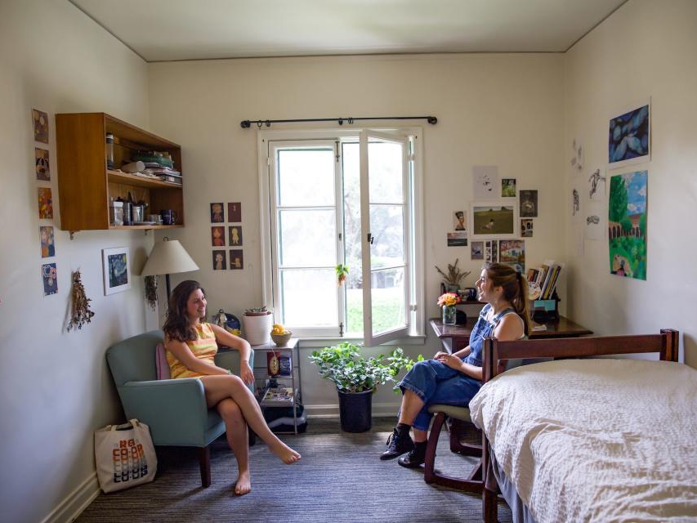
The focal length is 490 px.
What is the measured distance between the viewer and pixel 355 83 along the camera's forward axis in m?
3.52

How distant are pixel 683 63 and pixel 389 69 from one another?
6.10 ft

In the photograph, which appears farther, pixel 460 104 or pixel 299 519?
pixel 460 104

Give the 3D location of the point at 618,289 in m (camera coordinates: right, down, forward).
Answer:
(1.61, 0.17, 2.84)

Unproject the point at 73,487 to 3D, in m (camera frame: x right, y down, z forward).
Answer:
(-1.40, 1.15, 2.53)

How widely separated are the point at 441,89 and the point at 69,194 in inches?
97.8

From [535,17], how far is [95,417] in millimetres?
3442

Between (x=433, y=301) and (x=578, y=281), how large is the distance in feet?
3.35

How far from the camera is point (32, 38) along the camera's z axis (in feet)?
7.74

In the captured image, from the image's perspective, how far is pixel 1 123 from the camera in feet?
7.05

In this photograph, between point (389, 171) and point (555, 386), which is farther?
point (389, 171)

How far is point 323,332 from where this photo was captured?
12.1 feet

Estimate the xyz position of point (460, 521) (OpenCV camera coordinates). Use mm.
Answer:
(535, 1242, 2301)

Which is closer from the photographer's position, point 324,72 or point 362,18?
point 362,18

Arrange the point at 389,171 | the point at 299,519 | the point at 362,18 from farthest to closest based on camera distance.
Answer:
the point at 389,171, the point at 362,18, the point at 299,519

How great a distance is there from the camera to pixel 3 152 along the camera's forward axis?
216 centimetres

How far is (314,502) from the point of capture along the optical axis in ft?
8.25

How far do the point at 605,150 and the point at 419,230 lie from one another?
4.29 feet

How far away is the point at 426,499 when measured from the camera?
2.50 m

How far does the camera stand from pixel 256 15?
9.31ft

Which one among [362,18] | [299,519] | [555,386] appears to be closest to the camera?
[555,386]

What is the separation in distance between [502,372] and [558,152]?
1.99 metres

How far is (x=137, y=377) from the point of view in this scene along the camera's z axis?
288cm
